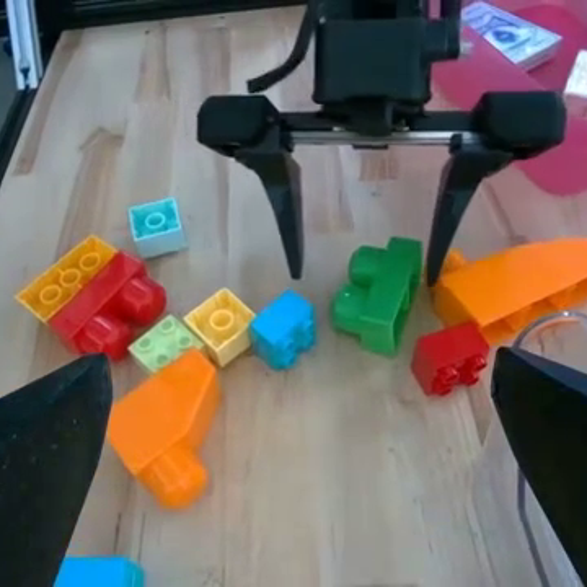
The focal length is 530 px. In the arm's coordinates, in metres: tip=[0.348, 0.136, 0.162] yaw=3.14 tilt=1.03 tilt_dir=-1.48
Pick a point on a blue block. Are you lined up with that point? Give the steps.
Blue block: pixel (284, 323)
Where the gripper would land if it went straight down: (345, 562)
Offset right in the picture: about -0.021 m
Offset up in the picture: about 0.111 m
Picture right, in the arm's axes = (cos(yaw), sin(yaw)) = (cos(3.14), sin(3.14)) = (-1.000, 0.002)
Picture up, in the arm's axes = (-sin(yaw), cos(yaw)) = (-0.002, -1.000)
Move = offset right * picture right + offset up * picture up = -0.021 * (-1.000, 0.002) + 0.111 * (-0.002, -1.000) = (0.021, -0.111) m
Goal = tip + move = (0.348, 0.136) + (0.021, -0.111) = (0.369, 0.025) m
Length of the move = sqrt(0.021^2 + (-0.111)^2) = 0.113 m
Lined up (within 0.02 m)? 0.113 >= 0.02, so no
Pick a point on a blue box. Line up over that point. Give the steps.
Blue box: pixel (157, 229)
Where the gripper would land if it went straight down: (345, 562)
Offset right in the picture: about -0.104 m
Offset up in the picture: about 0.197 m
Picture right, in the arm's axes = (cos(yaw), sin(yaw)) = (cos(3.14), sin(3.14)) = (-1.000, 0.002)
Picture up, in the arm's axes = (-sin(yaw), cos(yaw)) = (-0.002, -1.000)
Move = offset right * picture right + offset up * picture up = -0.104 * (-1.000, 0.002) + 0.197 * (-0.002, -1.000) = (0.104, -0.197) m
Goal = tip + move = (0.348, 0.136) + (0.104, -0.197) = (0.452, -0.061) m
Length of the move = sqrt(0.104^2 + (-0.197)^2) = 0.223 m
Already lined up (within 0.02 m)? 0.223 >= 0.02, so no
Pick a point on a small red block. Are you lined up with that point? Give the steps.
Small red block: pixel (450, 356)
Where the gripper would land if it went straight down: (345, 562)
Offset right in the picture: about 0.062 m
Offset up in the picture: about 0.087 m
Picture right, in the arm's axes = (cos(yaw), sin(yaw)) = (cos(3.14), sin(3.14)) = (-1.000, 0.002)
Picture up, in the arm's axes = (-sin(yaw), cos(yaw)) = (-0.002, -1.000)
Move = offset right * picture right + offset up * picture up = 0.062 * (-1.000, 0.002) + 0.087 * (-0.002, -1.000) = (-0.062, -0.087) m
Goal = tip + move = (0.348, 0.136) + (-0.062, -0.087) = (0.286, 0.049) m
Length of the move = sqrt((-0.062)^2 + (-0.087)^2) = 0.107 m
Lined up (within 0.02 m)? 0.107 >= 0.02, so no
